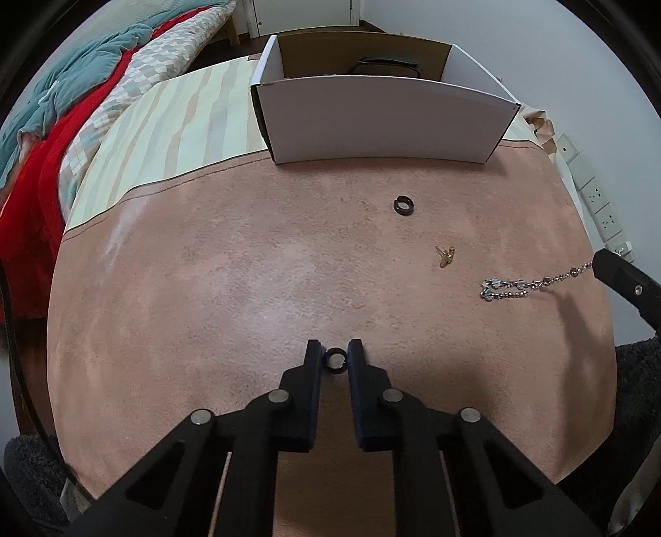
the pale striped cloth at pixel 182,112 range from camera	8.3 inches
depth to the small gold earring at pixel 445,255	5.8 inches
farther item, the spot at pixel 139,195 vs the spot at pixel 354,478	the spot at pixel 139,195
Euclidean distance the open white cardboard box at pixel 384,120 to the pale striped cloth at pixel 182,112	9.5 inches
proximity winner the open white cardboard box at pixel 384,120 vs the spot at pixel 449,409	the spot at pixel 449,409
